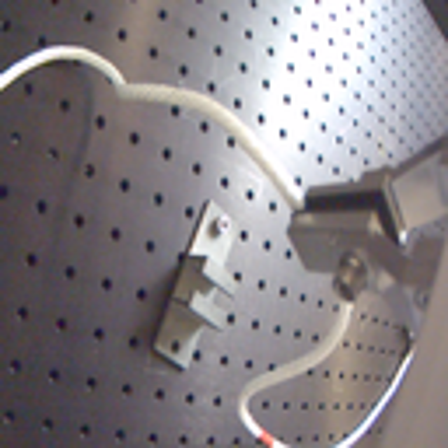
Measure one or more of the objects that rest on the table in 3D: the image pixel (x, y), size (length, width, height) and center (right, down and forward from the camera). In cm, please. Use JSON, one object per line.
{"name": "silver metal bracket", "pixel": [190, 309], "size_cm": [9.0, 3.3, 2.9], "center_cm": [-1.3, 3.2, 25.1]}

